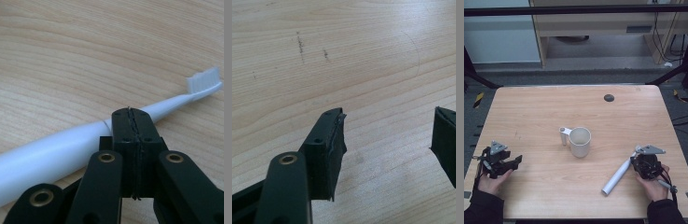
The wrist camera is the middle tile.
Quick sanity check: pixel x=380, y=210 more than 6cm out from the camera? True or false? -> true
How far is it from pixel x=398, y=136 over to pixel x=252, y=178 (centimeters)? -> Somewhere around 10.3cm.
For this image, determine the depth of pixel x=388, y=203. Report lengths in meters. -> 0.124m from the camera.
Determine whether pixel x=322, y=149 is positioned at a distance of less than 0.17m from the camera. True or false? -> true
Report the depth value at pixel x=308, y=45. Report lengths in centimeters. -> Close to 19.3cm.
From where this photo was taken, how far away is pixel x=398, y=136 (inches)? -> 5.7in from the camera.
